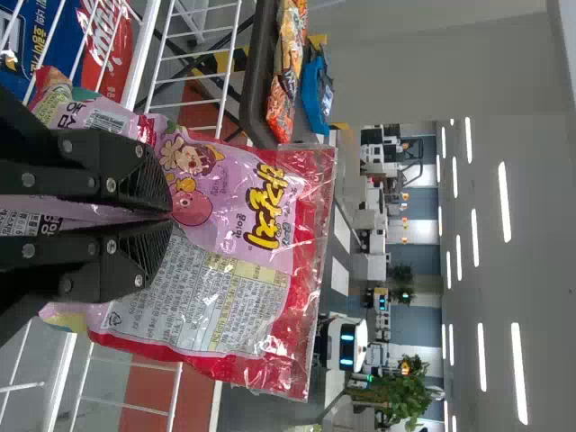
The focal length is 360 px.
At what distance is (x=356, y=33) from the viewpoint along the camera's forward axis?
68.43 inches

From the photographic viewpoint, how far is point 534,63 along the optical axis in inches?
66.95

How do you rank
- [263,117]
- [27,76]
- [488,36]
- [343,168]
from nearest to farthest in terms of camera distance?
[27,76] → [263,117] → [488,36] → [343,168]

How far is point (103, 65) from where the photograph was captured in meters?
0.308

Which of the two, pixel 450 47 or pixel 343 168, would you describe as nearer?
pixel 450 47

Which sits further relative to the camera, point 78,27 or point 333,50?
point 333,50

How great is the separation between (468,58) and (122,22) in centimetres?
182.6

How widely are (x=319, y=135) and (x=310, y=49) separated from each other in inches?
15.64

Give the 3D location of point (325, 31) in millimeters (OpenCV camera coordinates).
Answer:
(167, -920, 1768)

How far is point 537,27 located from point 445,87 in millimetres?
463

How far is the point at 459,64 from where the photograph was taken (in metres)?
1.768

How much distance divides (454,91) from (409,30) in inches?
18.38

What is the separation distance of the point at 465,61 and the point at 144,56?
1830 millimetres

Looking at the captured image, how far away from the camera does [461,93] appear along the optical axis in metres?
1.925

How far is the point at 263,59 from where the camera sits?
1.120 meters

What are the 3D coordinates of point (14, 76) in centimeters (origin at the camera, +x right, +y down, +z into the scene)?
(-21.4, -10.6, 27.2)

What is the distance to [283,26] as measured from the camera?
1.180 meters

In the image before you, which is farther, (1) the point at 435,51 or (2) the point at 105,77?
(1) the point at 435,51

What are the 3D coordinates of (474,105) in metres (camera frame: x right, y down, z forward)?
(1.032, -0.613, 1.989)

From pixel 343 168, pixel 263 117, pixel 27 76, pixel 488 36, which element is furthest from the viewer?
pixel 343 168

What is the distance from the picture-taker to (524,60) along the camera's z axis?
1.696 m

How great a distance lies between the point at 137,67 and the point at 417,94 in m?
1.931

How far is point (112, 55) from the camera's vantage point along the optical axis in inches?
12.75
